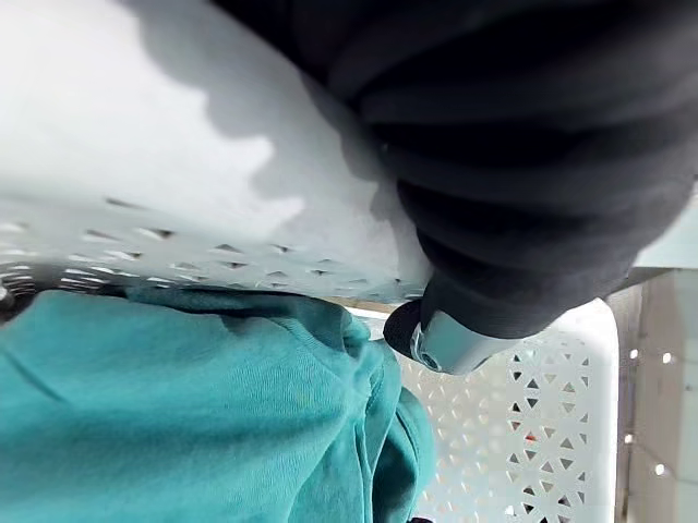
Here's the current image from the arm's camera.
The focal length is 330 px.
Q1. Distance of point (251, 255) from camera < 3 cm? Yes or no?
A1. no

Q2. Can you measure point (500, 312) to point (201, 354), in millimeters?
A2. 79

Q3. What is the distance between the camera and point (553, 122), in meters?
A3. 0.043

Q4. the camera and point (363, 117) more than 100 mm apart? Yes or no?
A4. no

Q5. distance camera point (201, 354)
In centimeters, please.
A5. 9.2

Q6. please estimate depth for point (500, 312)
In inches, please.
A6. 3.0

